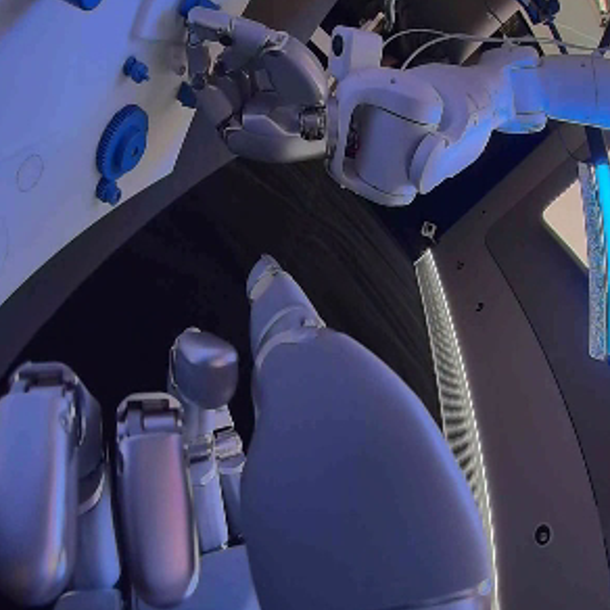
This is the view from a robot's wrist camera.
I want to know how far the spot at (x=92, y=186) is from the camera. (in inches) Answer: Somewhere near 8.7 in.
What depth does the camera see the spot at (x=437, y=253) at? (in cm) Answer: It's about 280.5 cm away.
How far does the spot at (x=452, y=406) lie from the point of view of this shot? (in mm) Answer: About 1675 mm from the camera.
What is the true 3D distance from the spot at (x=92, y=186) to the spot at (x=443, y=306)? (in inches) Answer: 98.7 in or so.
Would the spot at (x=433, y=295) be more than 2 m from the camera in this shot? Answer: Yes.
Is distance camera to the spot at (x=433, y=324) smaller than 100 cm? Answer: No.
